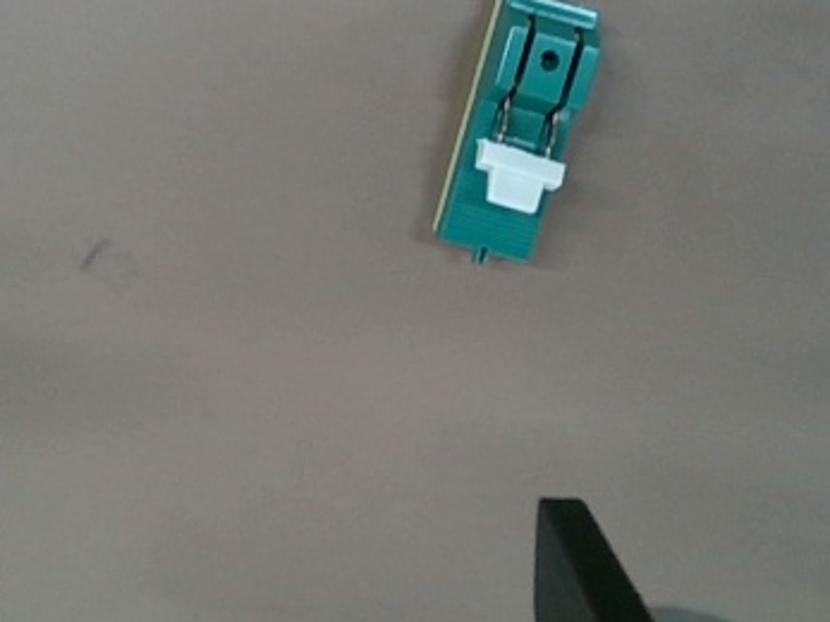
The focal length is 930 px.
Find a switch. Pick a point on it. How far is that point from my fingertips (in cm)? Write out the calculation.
Where the fingertips would meet: at (262, 549), depth ≈ 16.4 cm
Switch: at (525, 127), depth ≈ 41.7 cm
Forward = object depth − fingertip depth = 41.7 − 16.4 = 25.3 cm
Right of the fingertips ≈ 10.2 cm
Down from the fingertips ≈ -9.4 cm
Distance = √(forward² + right² + down²) = √(25.3² + 10.2² + (-9.4)²) = 28.9 cm
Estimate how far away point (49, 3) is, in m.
0.444
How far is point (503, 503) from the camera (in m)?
0.477
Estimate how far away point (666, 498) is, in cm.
47.8
